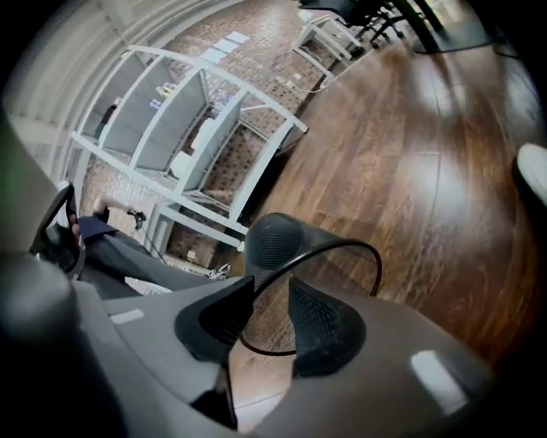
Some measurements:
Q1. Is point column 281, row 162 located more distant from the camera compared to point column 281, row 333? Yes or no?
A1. yes

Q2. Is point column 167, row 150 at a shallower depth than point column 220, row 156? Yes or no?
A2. yes

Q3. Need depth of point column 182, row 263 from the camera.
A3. 132 centimetres

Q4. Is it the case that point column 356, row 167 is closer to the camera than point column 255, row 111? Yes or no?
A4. yes

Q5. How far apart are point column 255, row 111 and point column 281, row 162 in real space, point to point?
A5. 80 centimetres

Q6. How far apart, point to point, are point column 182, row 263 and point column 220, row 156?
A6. 133 centimetres

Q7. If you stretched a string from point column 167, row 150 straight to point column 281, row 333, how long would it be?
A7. 155 centimetres

